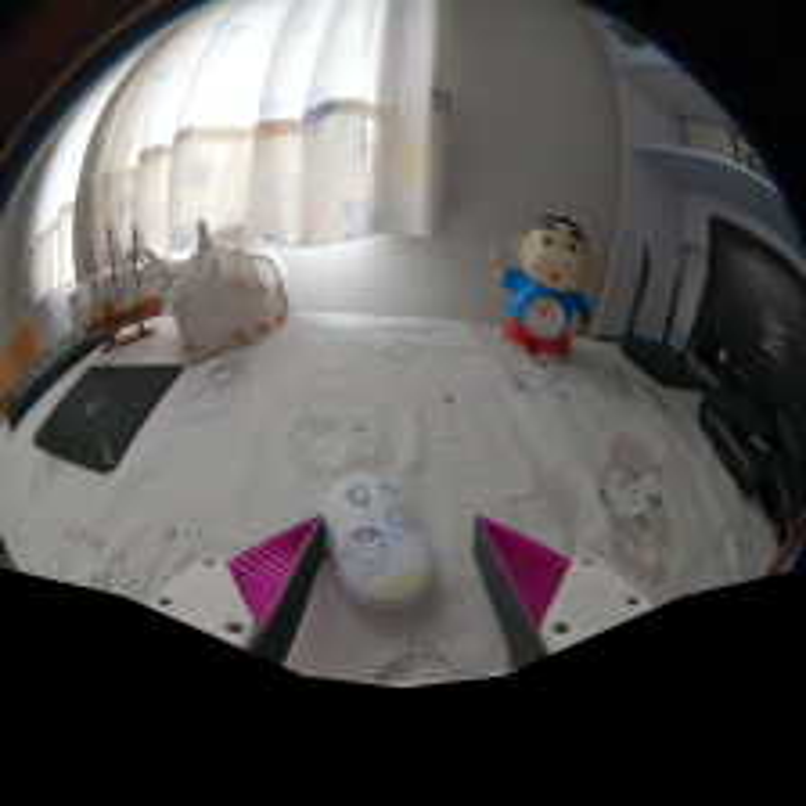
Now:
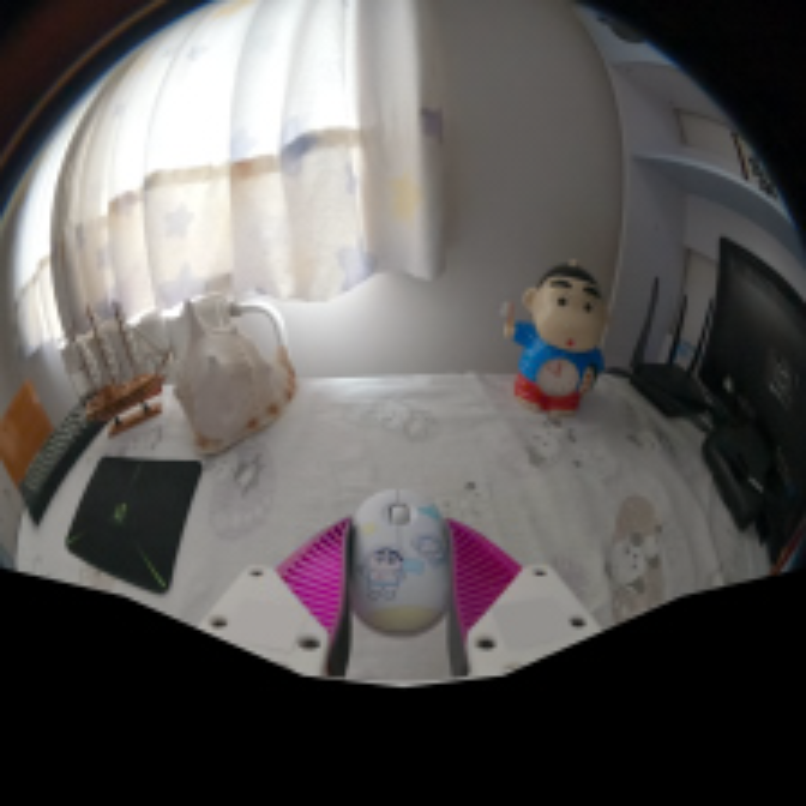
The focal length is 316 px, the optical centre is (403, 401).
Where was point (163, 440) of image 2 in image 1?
[152, 352]
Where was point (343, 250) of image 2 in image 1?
[349, 201]
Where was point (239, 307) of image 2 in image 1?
[245, 254]
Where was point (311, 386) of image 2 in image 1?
[303, 317]
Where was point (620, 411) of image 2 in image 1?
[611, 369]
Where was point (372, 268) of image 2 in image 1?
[375, 227]
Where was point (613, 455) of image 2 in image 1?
[603, 399]
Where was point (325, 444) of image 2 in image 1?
[306, 356]
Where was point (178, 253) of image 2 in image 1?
[196, 202]
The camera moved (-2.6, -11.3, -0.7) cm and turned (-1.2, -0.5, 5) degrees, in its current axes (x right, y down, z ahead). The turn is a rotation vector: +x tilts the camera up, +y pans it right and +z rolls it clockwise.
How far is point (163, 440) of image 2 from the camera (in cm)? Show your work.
In image 1: (152, 352)
Lens distortion: too large to triangulate
Depth by eye ≈ 38.7 cm
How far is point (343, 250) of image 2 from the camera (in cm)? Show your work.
In image 1: (349, 201)
Lens distortion: too large to triangulate
Depth by eye ≈ 51.6 cm
